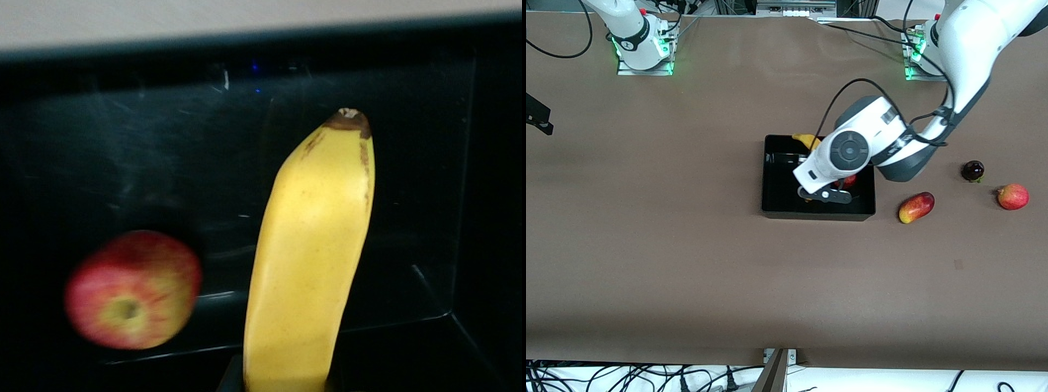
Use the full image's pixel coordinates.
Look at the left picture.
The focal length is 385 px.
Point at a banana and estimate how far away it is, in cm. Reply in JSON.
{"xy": [307, 306], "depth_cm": 12.7}
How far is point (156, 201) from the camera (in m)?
0.26
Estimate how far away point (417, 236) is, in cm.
30.2
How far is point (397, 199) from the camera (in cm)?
28.5
